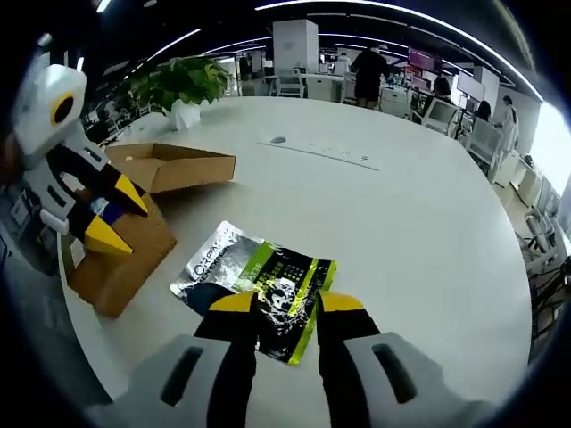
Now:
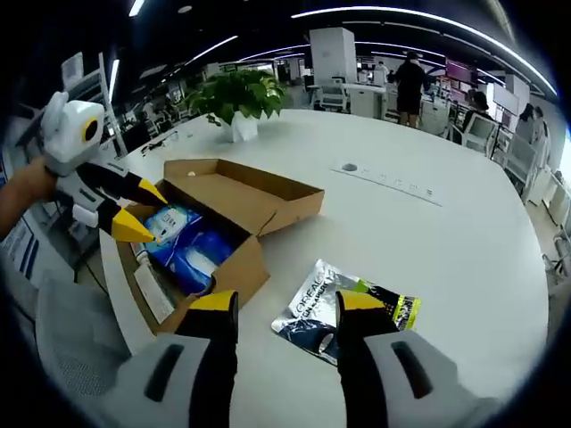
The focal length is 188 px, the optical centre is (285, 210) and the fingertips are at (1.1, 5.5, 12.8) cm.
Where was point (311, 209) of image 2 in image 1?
[220, 175]
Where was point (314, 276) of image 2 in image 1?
[215, 239]
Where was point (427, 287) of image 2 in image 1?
[351, 250]
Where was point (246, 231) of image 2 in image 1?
[143, 190]
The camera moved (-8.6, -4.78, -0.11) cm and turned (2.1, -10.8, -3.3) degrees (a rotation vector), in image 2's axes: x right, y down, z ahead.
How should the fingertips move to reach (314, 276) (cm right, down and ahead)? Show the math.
Same point in image 1: (215, 239)
Lens distortion: too large to triangulate
Depth by eye ≈ 24.5 cm
Right of the camera ≈ 3.9 cm
Down from the camera ≈ 9.1 cm
Offset = (right, down, depth) - fingertips = (3.9, 9.1, 24.5) - (1.1, 5.5, 12.8) = (2.8, 3.6, 11.7) cm
Would the fingertips close on that exact spot? no
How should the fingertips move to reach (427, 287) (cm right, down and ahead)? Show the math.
Same point in image 1: (351, 250)
Lens distortion: too large to triangulate
Depth by eye ≈ 19.5 cm
Right of the camera ≈ 20.2 cm
Down from the camera ≈ 11.0 cm
Offset = (right, down, depth) - fingertips = (20.2, 11.0, 19.5) - (1.1, 5.5, 12.8) = (19.1, 5.5, 6.7) cm
Would the fingertips close on that exact spot? no
